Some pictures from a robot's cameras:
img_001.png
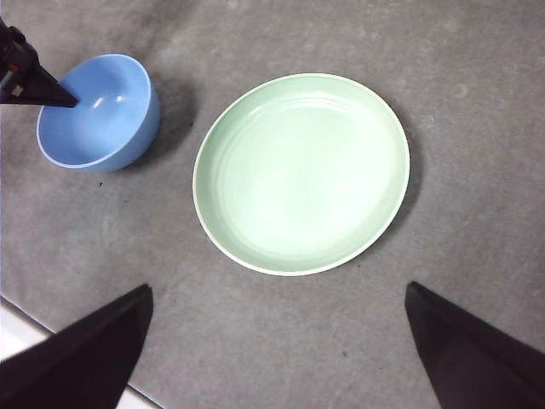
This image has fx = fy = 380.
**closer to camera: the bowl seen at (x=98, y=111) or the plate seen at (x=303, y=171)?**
The plate

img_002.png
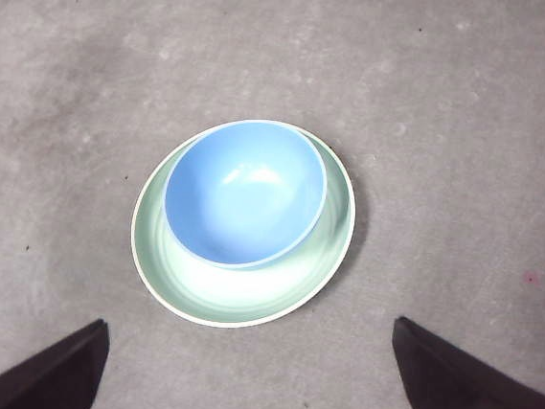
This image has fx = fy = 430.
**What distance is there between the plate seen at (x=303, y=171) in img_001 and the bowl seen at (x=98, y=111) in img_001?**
260 mm

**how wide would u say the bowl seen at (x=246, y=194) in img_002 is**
135 mm

